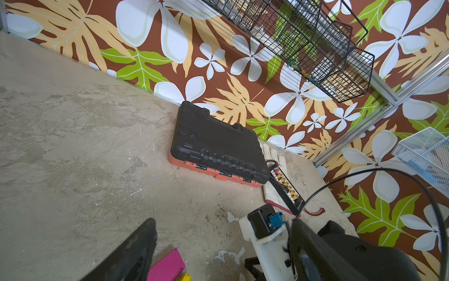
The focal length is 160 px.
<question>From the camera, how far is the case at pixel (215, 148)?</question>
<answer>about 14.7in</answer>
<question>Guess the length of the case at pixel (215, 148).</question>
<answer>about 10.1in</answer>
